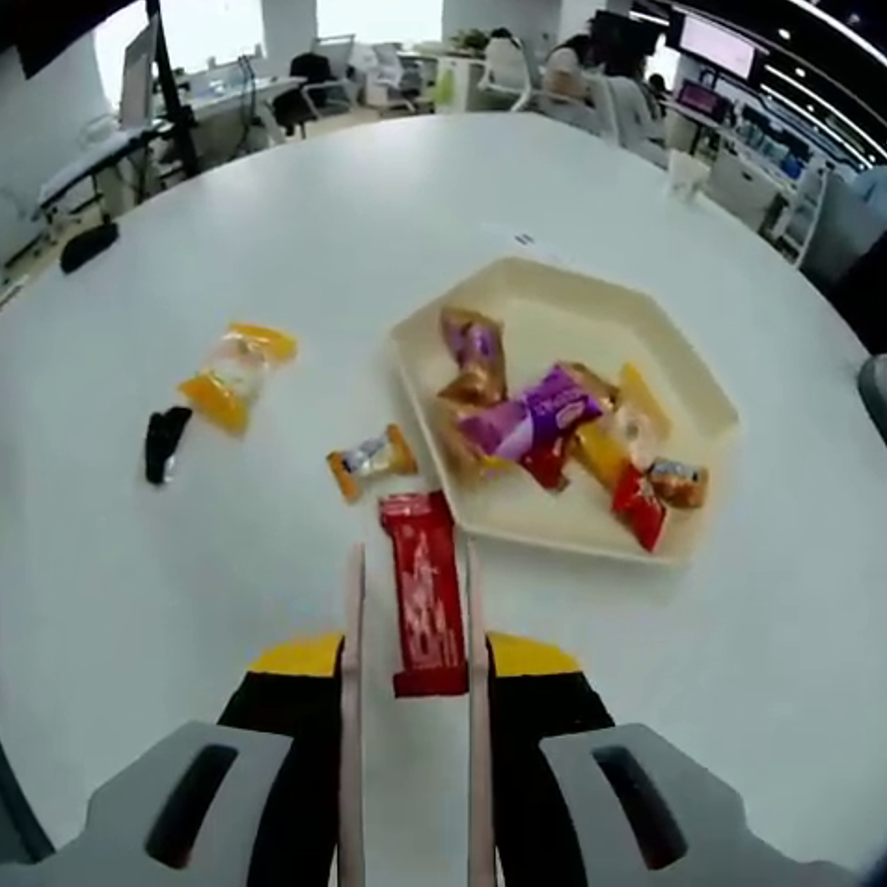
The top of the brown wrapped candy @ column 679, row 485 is 22 millimetres above the table.
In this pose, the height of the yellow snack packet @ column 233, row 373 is 22 millimetres.
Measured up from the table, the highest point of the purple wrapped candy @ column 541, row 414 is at 37 millimetres.
